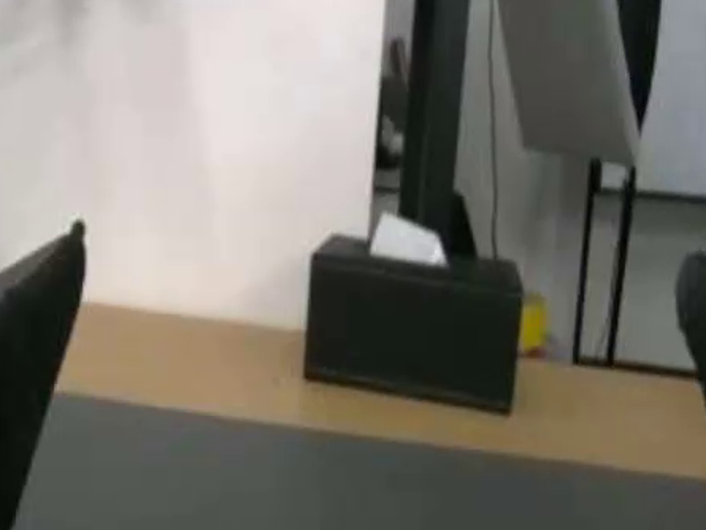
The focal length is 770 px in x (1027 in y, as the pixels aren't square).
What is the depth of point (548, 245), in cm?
285.1
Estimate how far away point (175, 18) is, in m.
0.85
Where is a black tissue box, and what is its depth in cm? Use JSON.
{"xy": [397, 326], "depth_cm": 69.6}
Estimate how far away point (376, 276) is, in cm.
69.4
